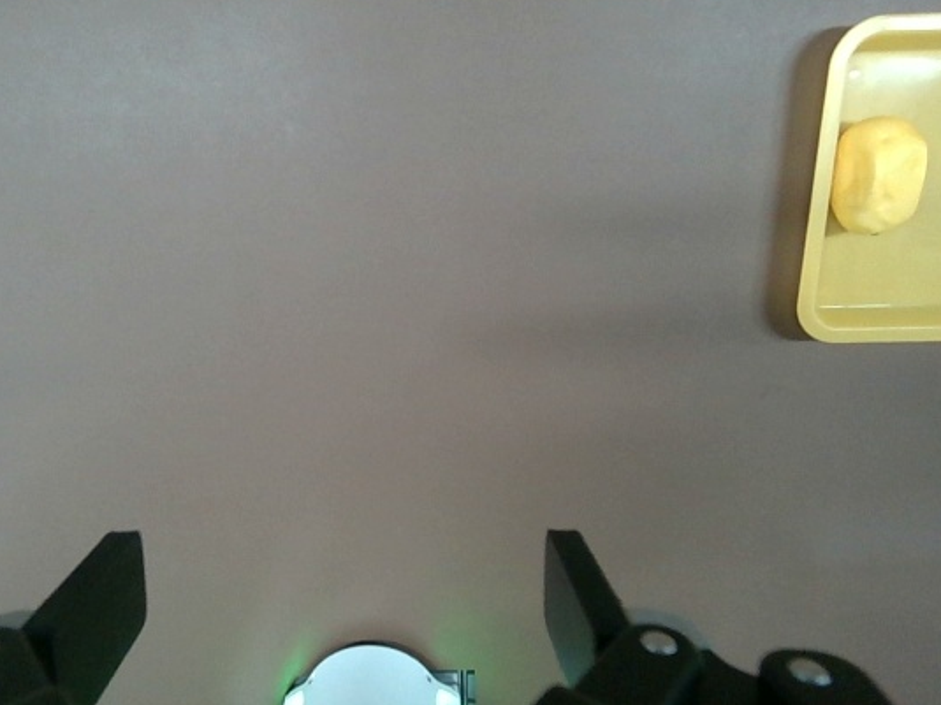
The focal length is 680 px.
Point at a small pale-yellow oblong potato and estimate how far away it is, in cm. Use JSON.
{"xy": [882, 152], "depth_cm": 53.5}
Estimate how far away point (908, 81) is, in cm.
55.4
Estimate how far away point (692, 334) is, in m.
0.611
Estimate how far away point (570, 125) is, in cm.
57.2
